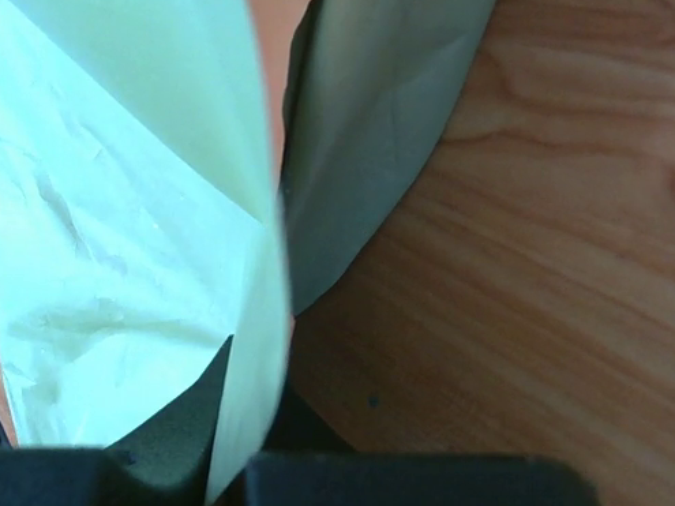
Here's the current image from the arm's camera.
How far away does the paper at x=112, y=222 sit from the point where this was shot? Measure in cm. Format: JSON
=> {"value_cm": 17.0}
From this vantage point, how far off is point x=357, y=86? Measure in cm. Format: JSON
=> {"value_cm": 10.8}
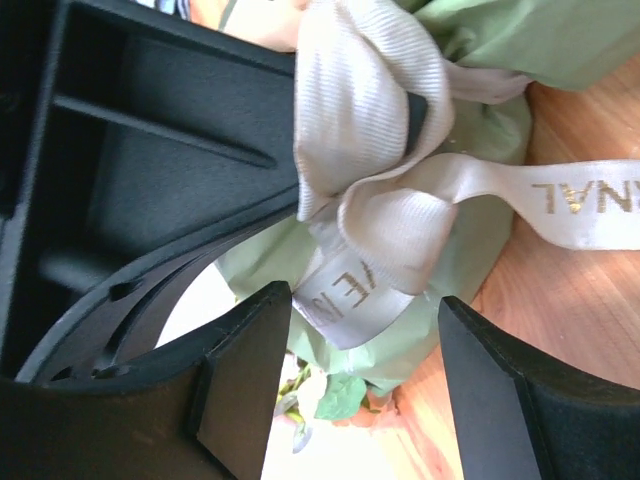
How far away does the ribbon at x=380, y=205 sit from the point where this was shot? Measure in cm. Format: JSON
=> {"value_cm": 10.0}
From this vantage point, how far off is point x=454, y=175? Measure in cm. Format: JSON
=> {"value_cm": 10.5}
